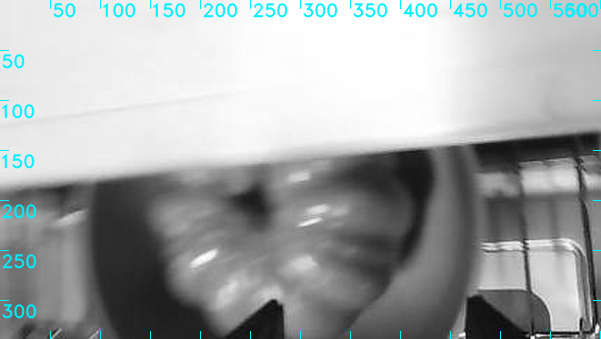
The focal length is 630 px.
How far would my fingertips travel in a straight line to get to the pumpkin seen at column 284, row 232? 6.5 cm
